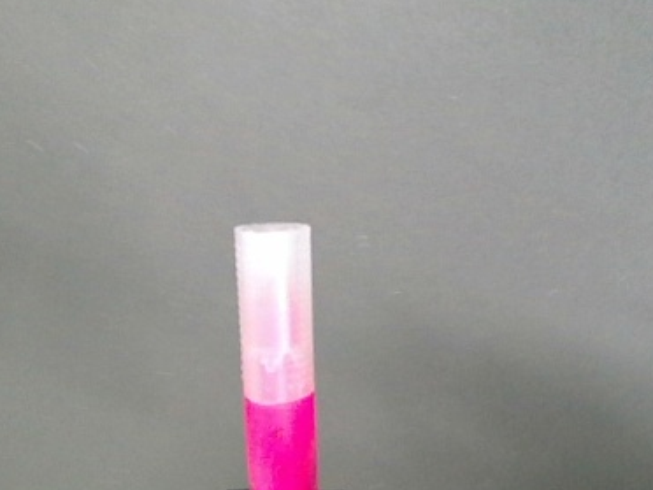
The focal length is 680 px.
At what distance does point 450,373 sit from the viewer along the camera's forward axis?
14.12 inches

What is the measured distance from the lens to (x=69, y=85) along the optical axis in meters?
0.371

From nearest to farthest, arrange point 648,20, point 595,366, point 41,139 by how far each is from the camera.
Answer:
point 648,20
point 595,366
point 41,139

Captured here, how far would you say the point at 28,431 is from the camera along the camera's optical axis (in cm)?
41.2

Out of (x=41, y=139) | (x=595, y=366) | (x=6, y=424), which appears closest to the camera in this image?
(x=595, y=366)

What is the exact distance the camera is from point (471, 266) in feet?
1.142

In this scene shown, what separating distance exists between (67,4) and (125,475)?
0.268m

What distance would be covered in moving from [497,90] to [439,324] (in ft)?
0.393

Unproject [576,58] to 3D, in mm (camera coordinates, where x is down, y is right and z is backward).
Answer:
(-86, 117, -324)

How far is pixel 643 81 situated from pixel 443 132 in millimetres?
94

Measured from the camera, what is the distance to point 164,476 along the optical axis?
40.0cm

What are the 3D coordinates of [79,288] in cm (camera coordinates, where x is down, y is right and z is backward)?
(2.6, -14.2, -39.0)

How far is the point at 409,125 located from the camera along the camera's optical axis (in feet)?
1.124

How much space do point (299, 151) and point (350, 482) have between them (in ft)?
0.612

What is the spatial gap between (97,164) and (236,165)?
79 mm

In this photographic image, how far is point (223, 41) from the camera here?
1.157 feet

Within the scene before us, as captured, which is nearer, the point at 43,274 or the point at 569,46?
the point at 569,46

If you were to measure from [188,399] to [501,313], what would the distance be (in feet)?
0.600

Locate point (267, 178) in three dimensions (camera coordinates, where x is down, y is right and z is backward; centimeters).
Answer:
(-3.4, -3.1, -36.0)

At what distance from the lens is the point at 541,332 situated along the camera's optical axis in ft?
1.138

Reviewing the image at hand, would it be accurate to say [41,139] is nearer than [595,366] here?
No

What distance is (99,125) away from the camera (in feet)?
1.220

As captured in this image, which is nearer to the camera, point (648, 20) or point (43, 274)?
point (648, 20)
